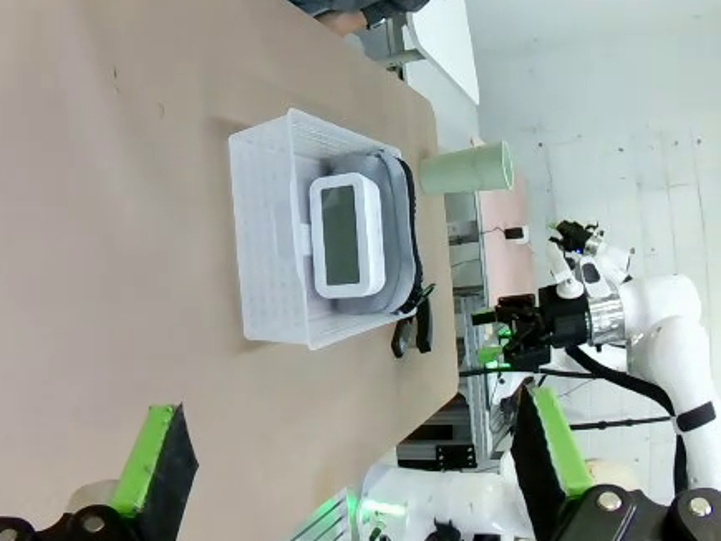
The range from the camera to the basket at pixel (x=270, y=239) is 524 mm.
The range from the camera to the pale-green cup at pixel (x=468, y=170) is 1029 mm.
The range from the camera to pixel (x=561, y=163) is 3294 mm.
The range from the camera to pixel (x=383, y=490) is 1037 mm.
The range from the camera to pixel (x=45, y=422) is 340 mm.
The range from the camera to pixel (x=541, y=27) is 3147 mm.
